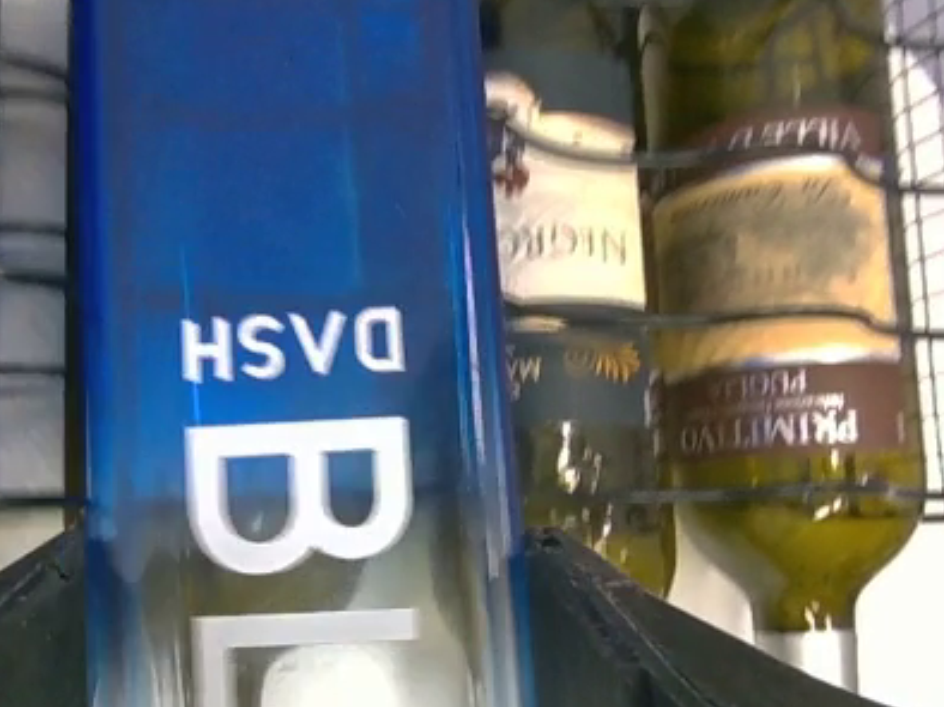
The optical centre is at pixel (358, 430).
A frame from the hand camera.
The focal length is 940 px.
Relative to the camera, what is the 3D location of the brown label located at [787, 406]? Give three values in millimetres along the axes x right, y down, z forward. 121, -7, 265
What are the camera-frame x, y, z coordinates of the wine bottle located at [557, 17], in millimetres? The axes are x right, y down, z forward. 53, -110, 248
